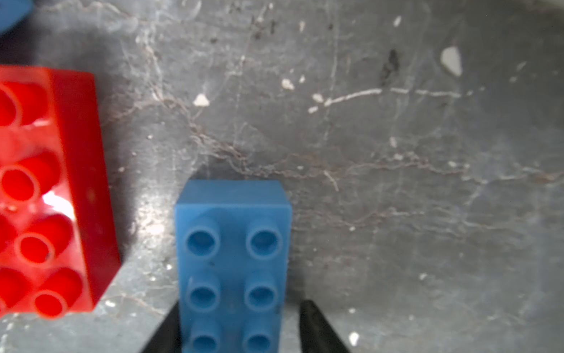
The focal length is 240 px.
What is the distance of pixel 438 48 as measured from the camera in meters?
0.080

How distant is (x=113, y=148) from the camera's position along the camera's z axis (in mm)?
70

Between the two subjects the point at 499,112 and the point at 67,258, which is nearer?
the point at 67,258

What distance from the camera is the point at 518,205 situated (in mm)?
104

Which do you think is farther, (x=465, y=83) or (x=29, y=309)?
(x=465, y=83)

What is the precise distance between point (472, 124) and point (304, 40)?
2.44 inches

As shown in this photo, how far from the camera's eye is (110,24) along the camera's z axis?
0.060 metres

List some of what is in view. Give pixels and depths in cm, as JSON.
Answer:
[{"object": "red two-by-four brick", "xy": [16, 188], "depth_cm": 4.9}, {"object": "blue two-by-four studded plastic brick", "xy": [233, 255], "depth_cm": 6.4}]

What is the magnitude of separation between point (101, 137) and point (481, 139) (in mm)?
124

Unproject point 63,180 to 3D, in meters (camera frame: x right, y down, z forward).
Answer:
(-0.055, 0.001, 0.054)

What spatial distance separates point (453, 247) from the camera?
0.105 metres

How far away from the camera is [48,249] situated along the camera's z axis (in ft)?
0.183

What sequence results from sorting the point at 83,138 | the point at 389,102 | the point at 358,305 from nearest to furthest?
the point at 83,138
the point at 389,102
the point at 358,305

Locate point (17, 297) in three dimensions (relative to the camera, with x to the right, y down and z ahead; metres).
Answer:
(-0.075, 0.032, 0.058)

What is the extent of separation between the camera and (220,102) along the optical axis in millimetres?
72

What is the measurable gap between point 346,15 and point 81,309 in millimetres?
112

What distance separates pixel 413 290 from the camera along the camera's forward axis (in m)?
0.109
